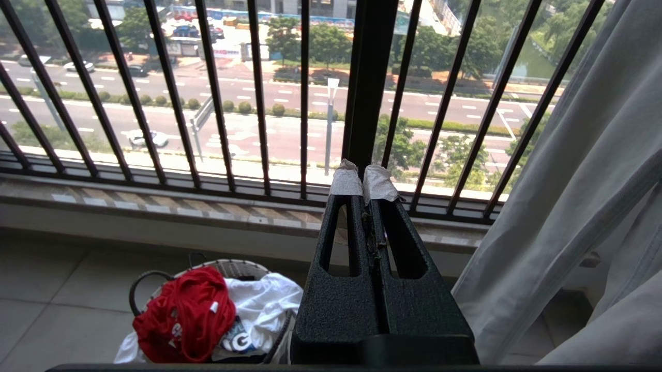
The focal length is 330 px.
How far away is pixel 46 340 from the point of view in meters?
1.16

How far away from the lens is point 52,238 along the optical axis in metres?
1.45

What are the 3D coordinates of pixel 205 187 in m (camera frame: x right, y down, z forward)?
(-0.494, 0.002, 1.293)

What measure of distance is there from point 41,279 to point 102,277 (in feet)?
0.78

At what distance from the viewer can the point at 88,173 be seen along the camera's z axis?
4.355ft

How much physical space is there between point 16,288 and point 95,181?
1.685 ft

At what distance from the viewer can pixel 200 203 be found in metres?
1.30

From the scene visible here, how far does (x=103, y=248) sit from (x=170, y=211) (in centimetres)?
42.9

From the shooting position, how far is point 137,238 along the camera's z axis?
4.635 ft

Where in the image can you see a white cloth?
(264,305)

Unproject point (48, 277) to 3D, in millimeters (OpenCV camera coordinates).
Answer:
(-1139, 364, 1324)

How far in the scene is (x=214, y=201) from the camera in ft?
4.28

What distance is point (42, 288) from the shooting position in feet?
4.24

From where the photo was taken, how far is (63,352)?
112.8 cm

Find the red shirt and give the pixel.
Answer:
(181, 315)

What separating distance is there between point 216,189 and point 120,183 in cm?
39.1

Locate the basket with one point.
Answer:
(155, 274)
